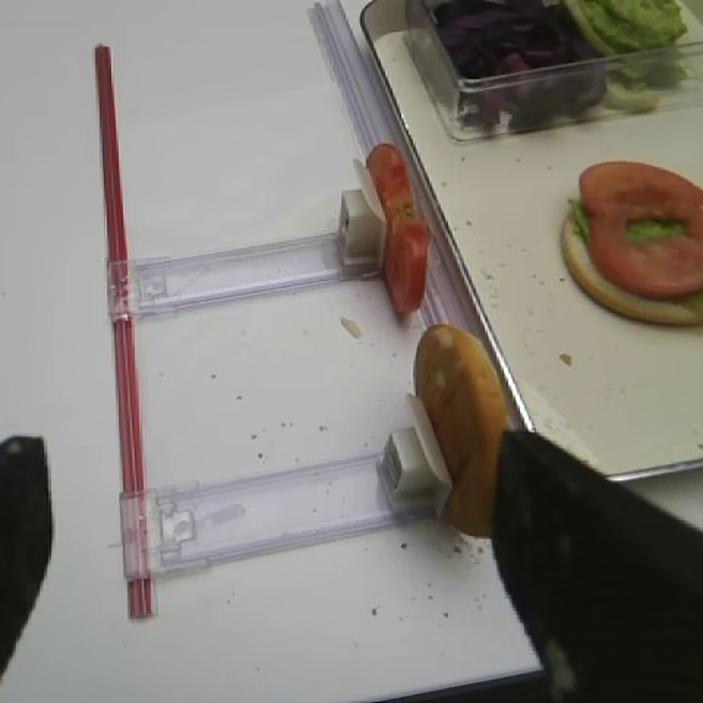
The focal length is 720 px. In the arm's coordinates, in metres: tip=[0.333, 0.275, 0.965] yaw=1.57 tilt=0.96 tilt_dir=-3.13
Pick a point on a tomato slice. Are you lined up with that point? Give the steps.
Tomato slice: at (407, 240)
Going straight down, the gripper lands at: (276, 668)
Offset right in the picture ≈ 0.067 m
Offset up in the picture ≈ 0.180 m
Picture right, in the arm's axes = (cos(yaw), sin(yaw)) = (cos(1.57), sin(1.57)) = (0.001, 1.000)
Picture up, in the arm's axes = (-sin(yaw), cos(yaw)) = (-1.000, 0.001)
Move = offset right × picture right + offset up × picture up = 0.067 × (0.001, 1.000) + 0.180 × (-1.000, 0.001) = (-0.180, 0.067) m
New position = tip + move = (0.333, 0.275) + (-0.180, 0.067) = (0.153, 0.342) m
Length of the move = √((-0.180)² + 0.067²) = 0.192 m
Lined up (within 0.02 m)? 0.192 ≥ 0.02, so no
